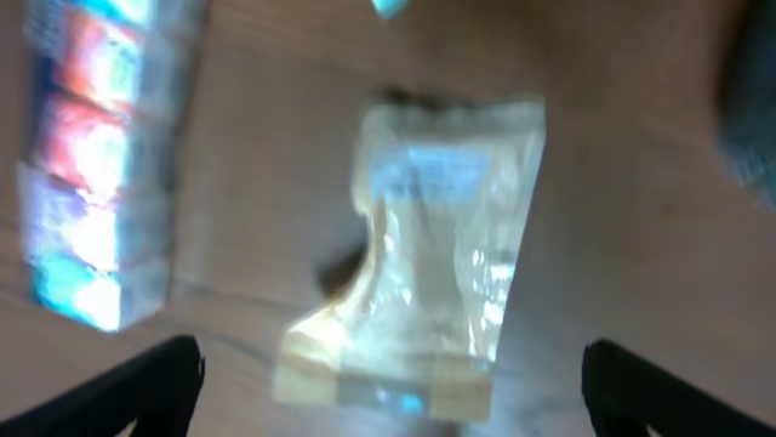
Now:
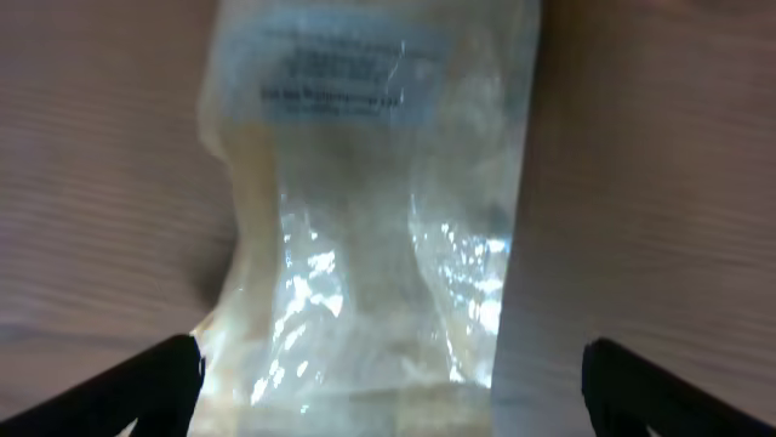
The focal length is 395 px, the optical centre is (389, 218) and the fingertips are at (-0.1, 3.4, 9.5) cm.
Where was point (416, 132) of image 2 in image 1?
[463, 203]
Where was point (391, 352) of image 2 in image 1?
[434, 330]
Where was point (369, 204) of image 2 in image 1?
[433, 244]
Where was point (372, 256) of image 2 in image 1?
[431, 272]
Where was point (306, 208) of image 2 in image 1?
[400, 244]
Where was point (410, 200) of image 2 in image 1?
[456, 242]
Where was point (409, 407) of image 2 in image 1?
[441, 365]
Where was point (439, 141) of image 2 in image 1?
[477, 209]
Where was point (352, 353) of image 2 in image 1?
[411, 327]
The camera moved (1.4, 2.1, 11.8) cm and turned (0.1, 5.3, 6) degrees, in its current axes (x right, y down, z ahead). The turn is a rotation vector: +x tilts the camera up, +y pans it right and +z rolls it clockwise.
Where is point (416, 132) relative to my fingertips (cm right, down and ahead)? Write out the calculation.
Match in image 1: (463, 203)
Lens distortion: small
Corrected for the turn = (463, 203) rotated by (-0.1, -5.3, -6) degrees = (424, 198)
Disparity in y = 198 - 132 = 66 px
Pixels from centre = 198 - 218 = -20 px
Depth = (focal length * move down - pixels from centre * move ahead) / disparity = (395 * 2.1 - (-20) * 11.8) / 66 = (829.5 - (-236)) / 66 = 1065.5 / 66 = 16.1 cm
Right of the camera = (x - centre x) * depth / focal length = (416 - 389) * 16.1 / 395 = 1.1 cm
Down from the camera = (y - centre y) * depth / focal length = (132 - 218) * 16.1 / 395 = -3.5 cm
Offset = (right, down, depth) - fingertips = (1.1, -3.5, 16.1) - (-0.1, 3.4, 9.5) = (1.2, -6.9, 6.6) cm
Between the fingers? no
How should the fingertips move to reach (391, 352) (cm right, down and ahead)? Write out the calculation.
Match in image 1: (434, 330)
Lens distortion: small, but the point shifts too little to triangulate reliably
Estimated depth: about 17.0 cm
Right of the camera = (x - centre x) * depth / focal length = (391 - 389) * 17.0 / 395 = 0.1 cm
Down from the camera = (y - centre y) * depth / focal length = (352 - 218) * 17.0 / 395 = 5.8 cm
Offset = (right, down, depth) - fingertips = (0.1, 5.8, 17.0) - (-0.1, 3.4, 9.5) = (0.2, 2.4, 7.5) cm
Between the fingers? no
